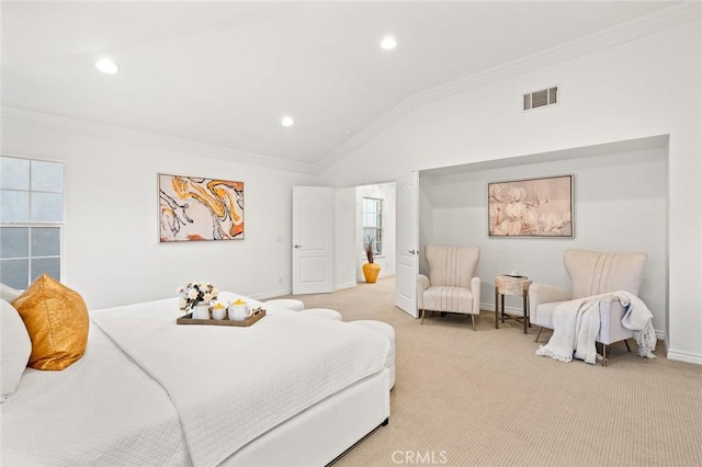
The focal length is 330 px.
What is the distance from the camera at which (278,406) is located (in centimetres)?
145

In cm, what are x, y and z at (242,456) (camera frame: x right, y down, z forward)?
(-43, 89, 132)

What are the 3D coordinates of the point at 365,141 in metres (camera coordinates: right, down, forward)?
(0.25, -1.53, 5.56)

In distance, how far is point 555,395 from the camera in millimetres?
2432

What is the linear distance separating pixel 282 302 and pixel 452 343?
1839mm

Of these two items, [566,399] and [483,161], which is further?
[483,161]

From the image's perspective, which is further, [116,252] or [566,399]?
[116,252]

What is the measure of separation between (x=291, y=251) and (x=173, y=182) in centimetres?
230

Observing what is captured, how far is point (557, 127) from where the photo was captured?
3.64 metres

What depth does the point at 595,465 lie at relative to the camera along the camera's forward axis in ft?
5.61

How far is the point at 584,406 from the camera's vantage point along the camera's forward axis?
228 centimetres

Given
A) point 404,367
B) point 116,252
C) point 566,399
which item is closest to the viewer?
point 566,399

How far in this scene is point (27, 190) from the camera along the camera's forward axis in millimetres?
3529

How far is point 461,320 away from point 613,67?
3.23 metres

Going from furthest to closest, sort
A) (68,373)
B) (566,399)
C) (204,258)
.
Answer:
(204,258) > (566,399) > (68,373)

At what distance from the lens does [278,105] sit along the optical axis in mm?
4312

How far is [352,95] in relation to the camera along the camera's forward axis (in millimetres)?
4410

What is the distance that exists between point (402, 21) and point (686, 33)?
2529 mm

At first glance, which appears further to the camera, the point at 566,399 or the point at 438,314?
the point at 438,314

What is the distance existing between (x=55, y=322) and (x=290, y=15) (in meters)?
2.85

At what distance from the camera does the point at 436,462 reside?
69.1 inches

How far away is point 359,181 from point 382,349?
13.2ft

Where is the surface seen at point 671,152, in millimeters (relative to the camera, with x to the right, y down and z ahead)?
(2943, -739, 3045)
